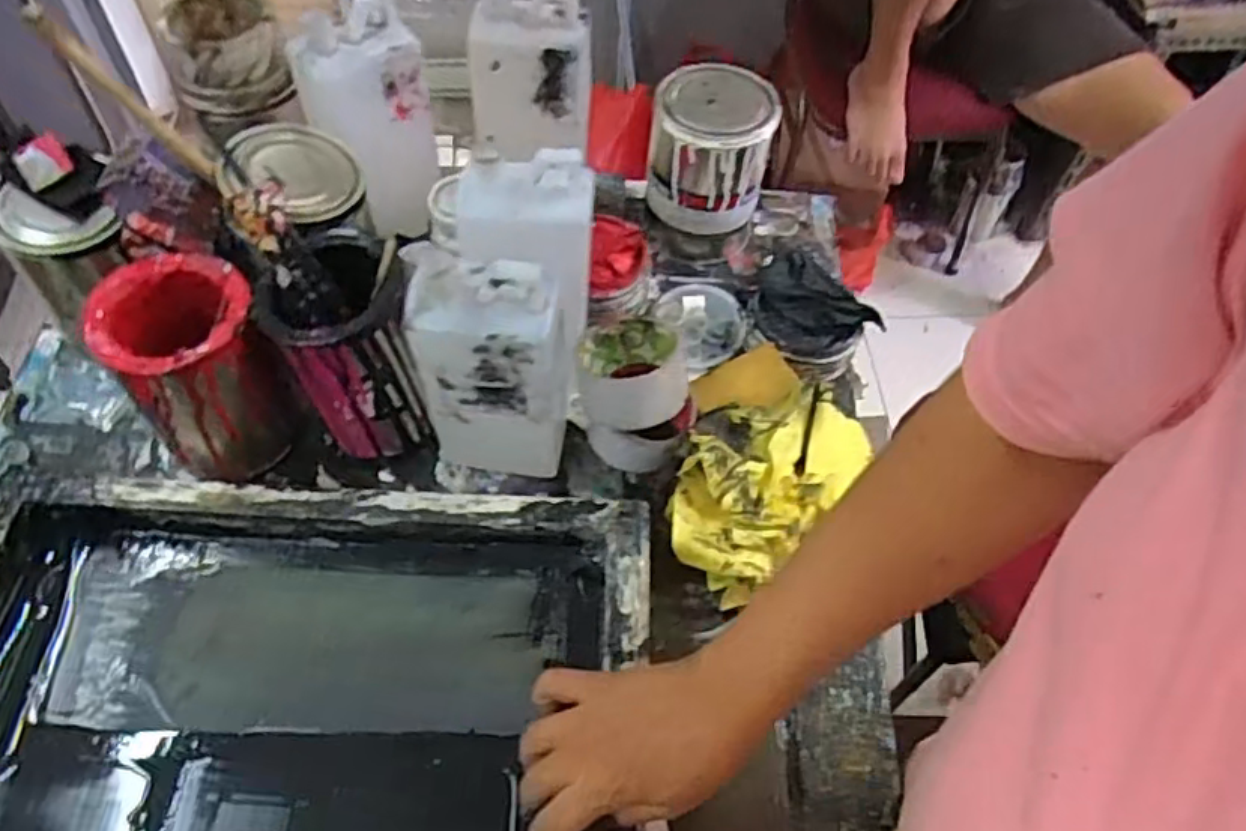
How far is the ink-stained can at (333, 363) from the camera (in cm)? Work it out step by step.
Opposite edges: (326, 232), (368, 466)
Physical size: about 18.2 cm
Size in the image = sqrt((368 - 326)^2 + (466 - 232)^2) = 238 px
Focal length: about 860 px
Distance from the camera = focal length * physical size / size in the image = 860 * 18.2 / 238 = 65.8 cm
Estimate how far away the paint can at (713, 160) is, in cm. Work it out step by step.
Opposite edges: (712, 62), (712, 237)
Physical size: about 16.0 cm
Size in the image = 237 - 62 = 175 px
Distance from the camera = focal length * physical size / size in the image = 860 * 16.0 / 175 = 78.6 cm
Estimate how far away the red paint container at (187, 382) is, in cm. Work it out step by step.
Opposite edges: (122, 265), (281, 462)
Physical size: about 19.1 cm
Size in the image = sqrt((281 - 122)^2 + (462 - 265)^2) = 253 px
Distance from the camera = focal length * physical size / size in the image = 860 * 19.1 / 253 = 64.9 cm
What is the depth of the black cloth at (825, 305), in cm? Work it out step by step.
Opposite edges: (758, 270), (845, 348)
Physical size: about 10.2 cm
Size in the image = sqrt((845 - 758)^2 + (348 - 270)^2) = 117 px
Distance from the camera = focal length * physical size / size in the image = 860 * 10.2 / 117 = 75.0 cm
